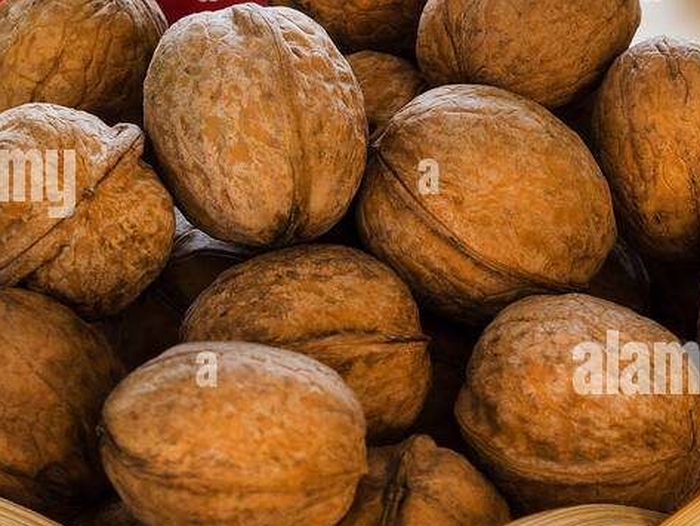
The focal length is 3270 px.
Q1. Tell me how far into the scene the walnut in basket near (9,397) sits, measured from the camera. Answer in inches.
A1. 19.4 inches.

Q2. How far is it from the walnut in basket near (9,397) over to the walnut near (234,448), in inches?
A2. 1.7 inches.

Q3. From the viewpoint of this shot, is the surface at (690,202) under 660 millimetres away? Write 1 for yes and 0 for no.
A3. 1

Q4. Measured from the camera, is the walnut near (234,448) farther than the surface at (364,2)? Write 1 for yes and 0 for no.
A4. 0

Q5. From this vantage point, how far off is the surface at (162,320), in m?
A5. 0.527 metres.

